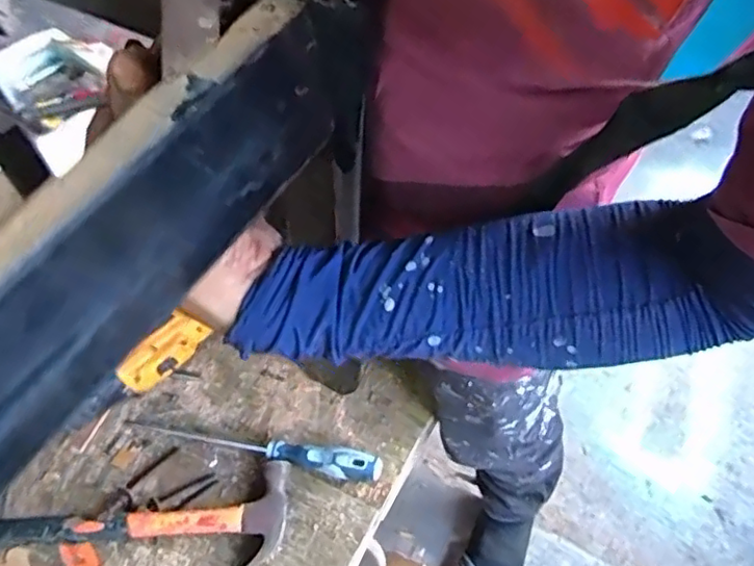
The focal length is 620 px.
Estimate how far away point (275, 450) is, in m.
0.58
